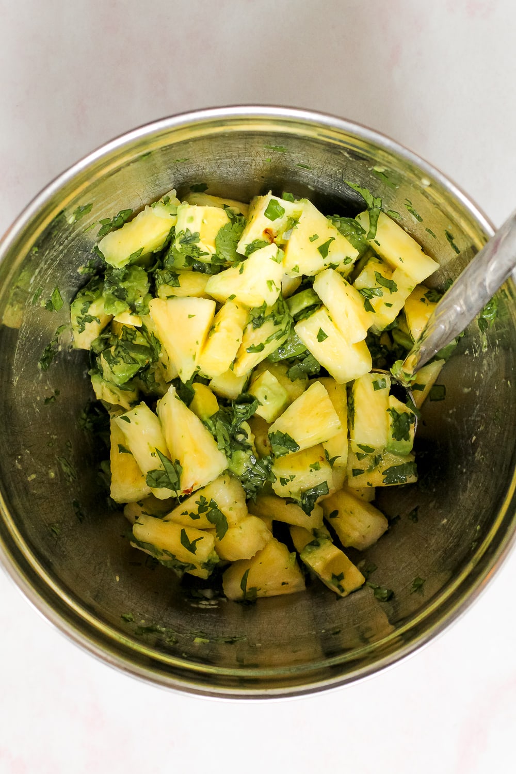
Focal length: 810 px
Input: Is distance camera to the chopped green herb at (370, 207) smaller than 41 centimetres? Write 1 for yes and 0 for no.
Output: 1
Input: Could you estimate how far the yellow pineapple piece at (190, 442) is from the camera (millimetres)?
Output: It's about 301 millimetres away.
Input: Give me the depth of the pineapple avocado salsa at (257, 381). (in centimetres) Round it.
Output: Approximately 32 centimetres.
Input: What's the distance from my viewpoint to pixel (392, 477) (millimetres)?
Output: Depth: 320 millimetres.
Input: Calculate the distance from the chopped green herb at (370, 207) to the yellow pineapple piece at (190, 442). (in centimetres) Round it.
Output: Straight line: 11 centimetres.
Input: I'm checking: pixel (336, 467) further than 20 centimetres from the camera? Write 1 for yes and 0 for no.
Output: 1
